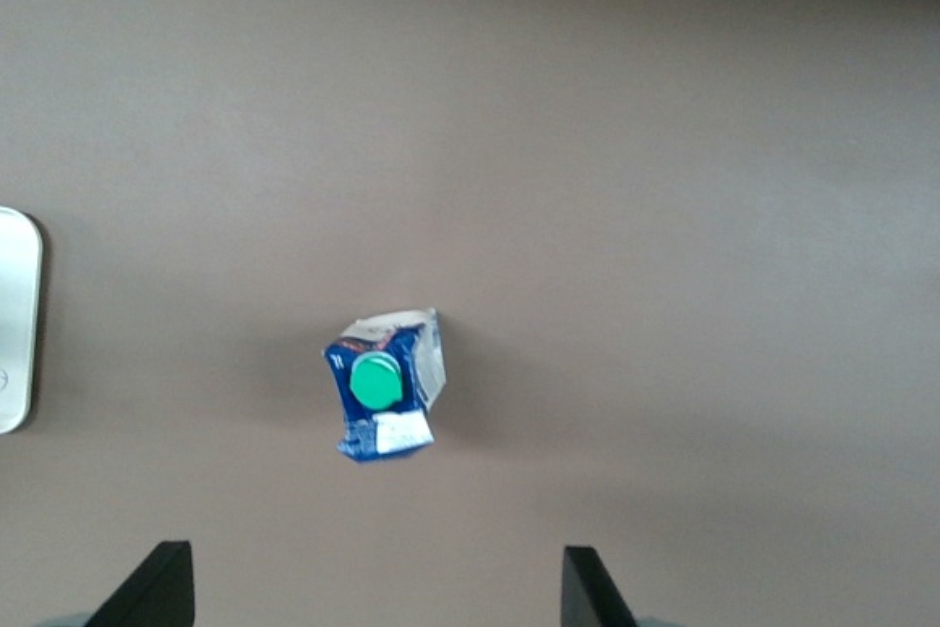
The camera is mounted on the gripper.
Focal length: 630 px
Give the two-axis move, ignoring depth, that centers the gripper on the green cap.
Answer: left 0.018 m; up 0.002 m
Robot self-check: advance 0.4 m in gripper direction; still short of the green cap?
1) No
2) Yes
Answer: 1
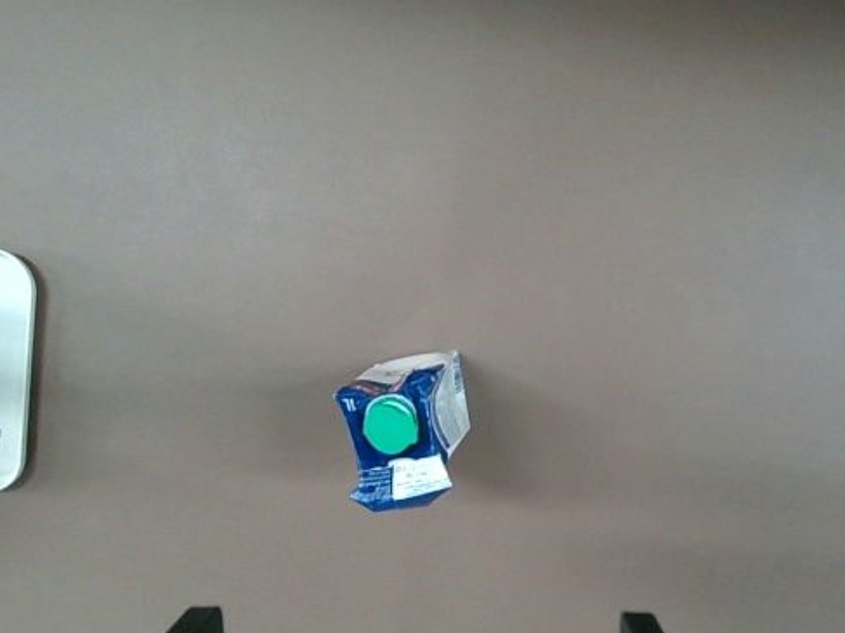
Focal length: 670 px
Give the two-axis move, ignoring depth, that centers the gripper on the green cap.
1) right 0.037 m; up 0.004 m
2) left 0.037 m; up 0.004 m
Answer: 2
Robot self-check: advance 0.16 m in gripper direction; still short of the green cap?
1) Yes
2) No
Answer: 1
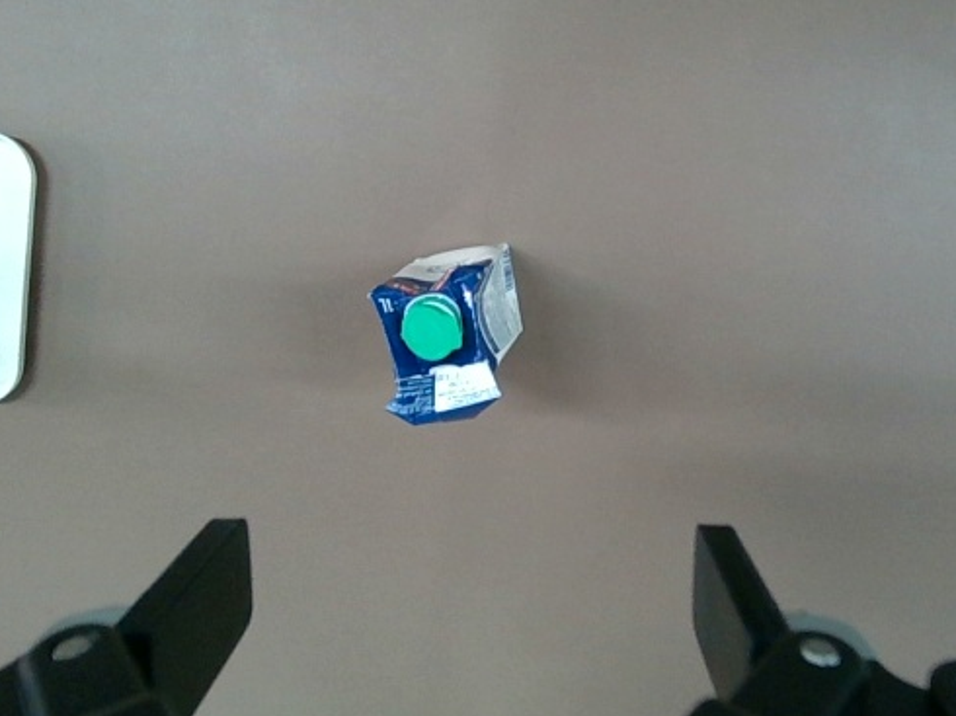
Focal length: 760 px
Robot self-check: advance 0.12 m in gripper direction; still short of the green cap?
1) Yes
2) No
Answer: 1
